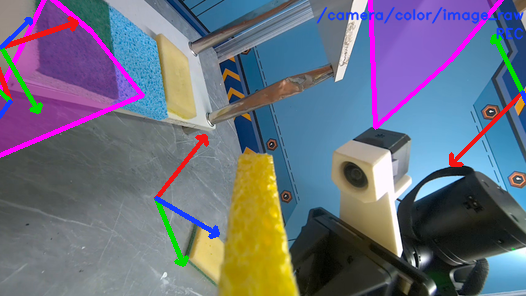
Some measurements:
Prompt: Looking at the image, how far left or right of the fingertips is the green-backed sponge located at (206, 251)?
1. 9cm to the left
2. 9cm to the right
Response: 1

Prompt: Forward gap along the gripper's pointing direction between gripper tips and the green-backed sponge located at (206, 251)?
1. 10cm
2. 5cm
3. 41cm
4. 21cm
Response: 4

